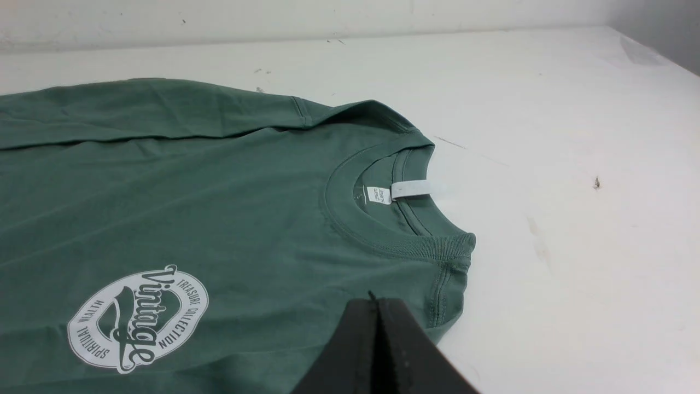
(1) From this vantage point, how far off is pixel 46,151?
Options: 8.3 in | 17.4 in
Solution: 17.4 in
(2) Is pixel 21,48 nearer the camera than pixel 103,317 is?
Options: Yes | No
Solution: No
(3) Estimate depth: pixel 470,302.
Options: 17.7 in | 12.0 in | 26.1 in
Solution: 12.0 in
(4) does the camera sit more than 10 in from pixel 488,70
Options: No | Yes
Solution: Yes
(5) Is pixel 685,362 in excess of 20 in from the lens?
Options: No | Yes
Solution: No
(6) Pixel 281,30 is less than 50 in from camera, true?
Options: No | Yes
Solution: Yes
